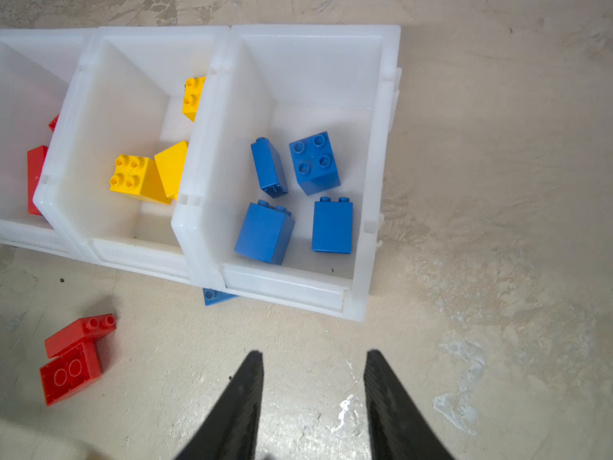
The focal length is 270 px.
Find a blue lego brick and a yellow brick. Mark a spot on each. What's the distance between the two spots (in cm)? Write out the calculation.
Blue lego brick: at (268, 223), depth ≈ 21.3 cm
Yellow brick: at (134, 180), depth ≈ 23.2 cm
Offset across the image ≈ 12.2 cm
Depth offset = 23.2 − 21.3 = 1.9 cm
Total distance = √(offset across the image² + depth offset²) = √(12.2² + 1.9²) = 12.3 cm
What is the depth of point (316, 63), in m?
0.206
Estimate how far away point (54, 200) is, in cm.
20.3
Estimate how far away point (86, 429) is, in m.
0.247
